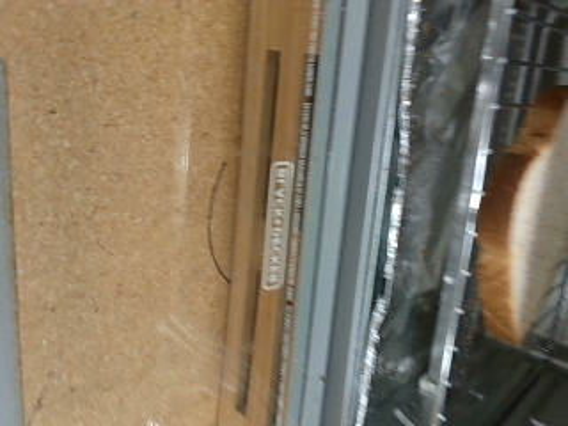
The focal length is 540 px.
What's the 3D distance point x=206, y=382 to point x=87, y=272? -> 11.9 centimetres
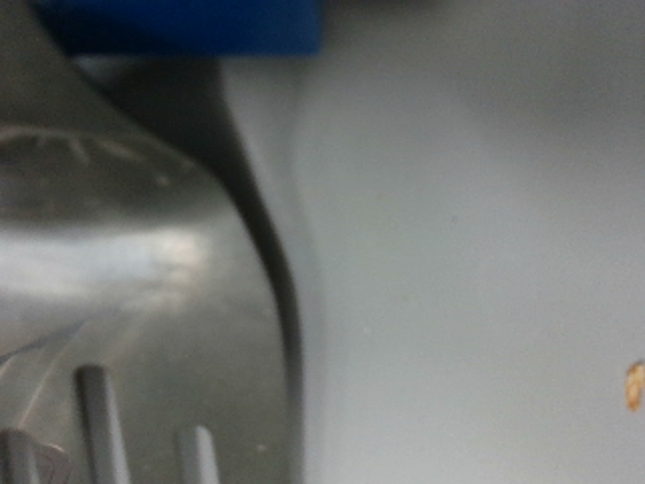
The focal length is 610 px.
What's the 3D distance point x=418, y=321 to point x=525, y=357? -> 1.3 centimetres
